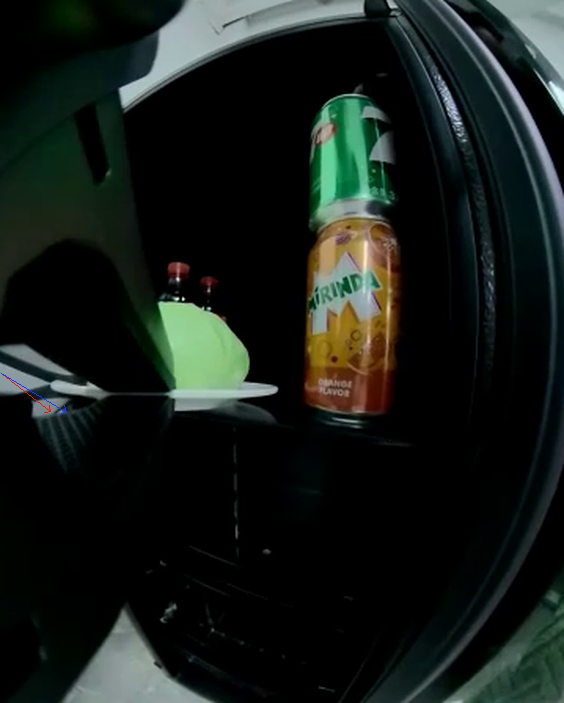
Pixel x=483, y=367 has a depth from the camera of 68 mm.
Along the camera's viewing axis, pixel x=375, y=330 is 107 mm out.
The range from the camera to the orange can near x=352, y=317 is 110 mm.
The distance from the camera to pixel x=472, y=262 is 75 mm.
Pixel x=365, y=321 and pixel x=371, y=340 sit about 9 mm from each other.
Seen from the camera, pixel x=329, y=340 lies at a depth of 115 mm.
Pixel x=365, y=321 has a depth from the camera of 108 mm.
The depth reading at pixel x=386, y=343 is 106 mm.
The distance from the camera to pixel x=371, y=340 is 107 mm.
